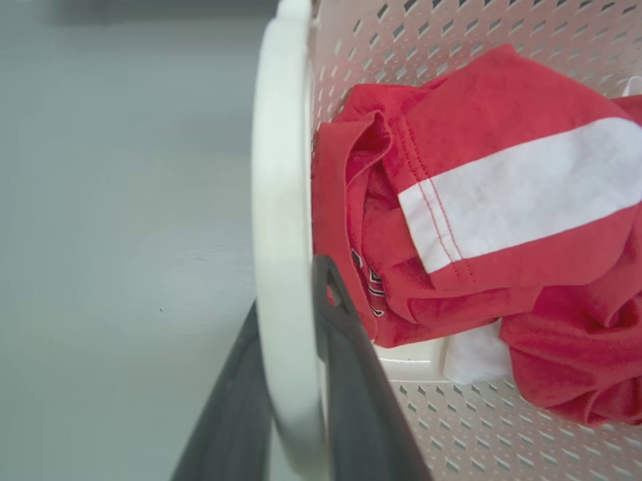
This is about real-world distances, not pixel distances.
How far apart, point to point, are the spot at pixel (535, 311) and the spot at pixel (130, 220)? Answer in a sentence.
Measured in 3D, the distance from the spot at pixel (535, 311) to the spot at pixel (130, 220) is 24.0 centimetres.
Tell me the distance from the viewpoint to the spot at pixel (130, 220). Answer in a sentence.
The spot at pixel (130, 220) appears at a camera distance of 21.3 centimetres.
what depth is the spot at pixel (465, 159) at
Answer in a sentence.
The depth of the spot at pixel (465, 159) is 14.0 centimetres.
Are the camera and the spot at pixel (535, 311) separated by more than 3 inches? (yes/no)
Yes
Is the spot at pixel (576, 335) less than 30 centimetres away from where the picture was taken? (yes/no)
Yes
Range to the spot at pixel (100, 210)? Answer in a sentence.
From the viewpoint of this photo, the spot at pixel (100, 210) is 21.0 centimetres away.
